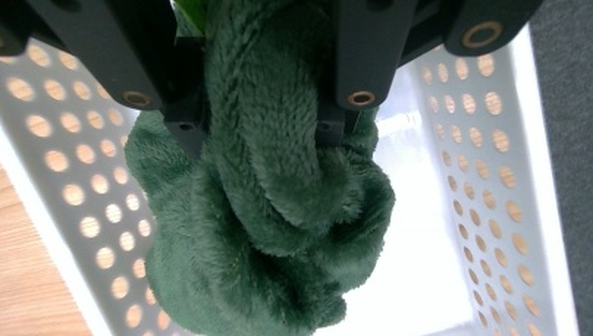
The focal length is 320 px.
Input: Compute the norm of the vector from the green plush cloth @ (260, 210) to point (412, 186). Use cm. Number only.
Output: 13.3
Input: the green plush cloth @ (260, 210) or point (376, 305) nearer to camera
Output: green plush cloth @ (260, 210)
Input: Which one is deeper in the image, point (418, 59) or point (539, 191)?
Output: point (418, 59)
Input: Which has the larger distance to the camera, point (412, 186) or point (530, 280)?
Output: point (412, 186)
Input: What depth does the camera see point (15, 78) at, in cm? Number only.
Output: 11.6
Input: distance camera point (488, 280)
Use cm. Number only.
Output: 15.9
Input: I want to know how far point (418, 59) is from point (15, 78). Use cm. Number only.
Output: 16.9
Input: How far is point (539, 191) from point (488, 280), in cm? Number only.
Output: 7.6
